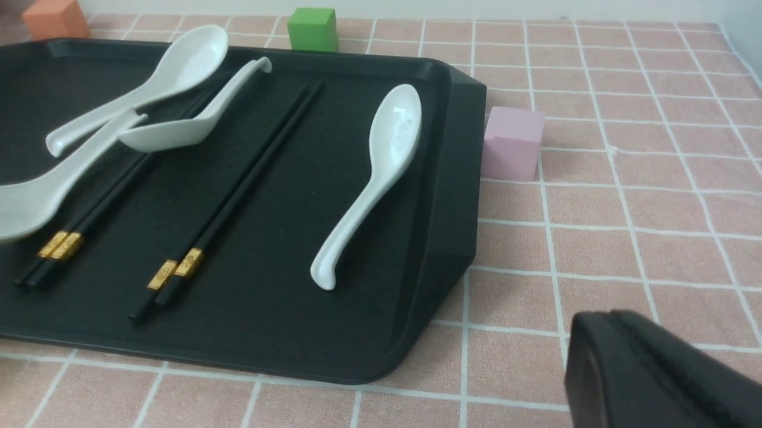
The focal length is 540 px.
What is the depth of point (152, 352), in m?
0.27
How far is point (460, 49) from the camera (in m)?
0.52
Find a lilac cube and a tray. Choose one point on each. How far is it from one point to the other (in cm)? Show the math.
Lilac cube: at (513, 143), depth ≈ 36.0 cm
Tray: at (268, 298), depth ≈ 30.3 cm
Offset across the image ≈ 17.9 cm
Depth offset = 36.0 − 30.3 = 5.7 cm
Straight-line distance = √(offset across the image² + depth offset²) = √(17.9² + 5.7²) = 18.8 cm
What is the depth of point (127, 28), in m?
0.57
